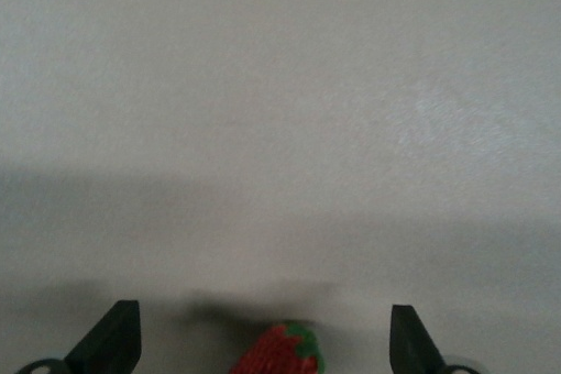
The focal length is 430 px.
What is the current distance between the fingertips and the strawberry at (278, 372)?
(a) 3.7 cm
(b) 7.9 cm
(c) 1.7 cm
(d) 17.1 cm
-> c
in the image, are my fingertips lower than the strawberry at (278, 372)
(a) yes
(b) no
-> b
